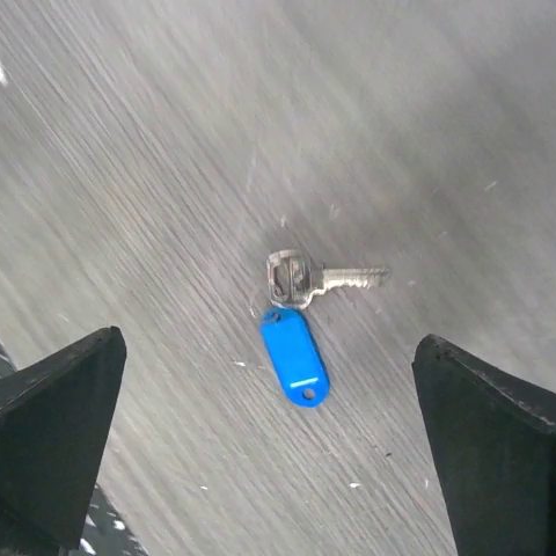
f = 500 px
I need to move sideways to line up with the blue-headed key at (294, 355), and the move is 1 cm to the right.
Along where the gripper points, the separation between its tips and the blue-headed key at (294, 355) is 4 cm.
